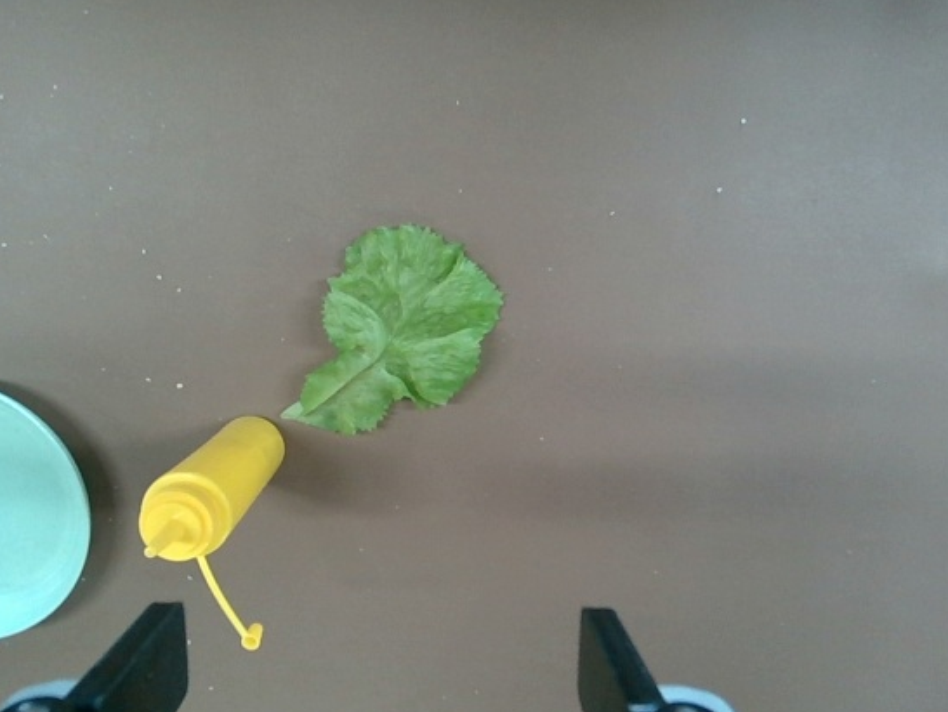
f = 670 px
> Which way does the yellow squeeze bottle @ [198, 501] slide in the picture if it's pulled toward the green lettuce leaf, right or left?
Right
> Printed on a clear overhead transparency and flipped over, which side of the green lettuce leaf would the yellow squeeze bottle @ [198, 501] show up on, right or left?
Right
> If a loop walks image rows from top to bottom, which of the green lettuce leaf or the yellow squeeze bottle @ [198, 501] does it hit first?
The green lettuce leaf
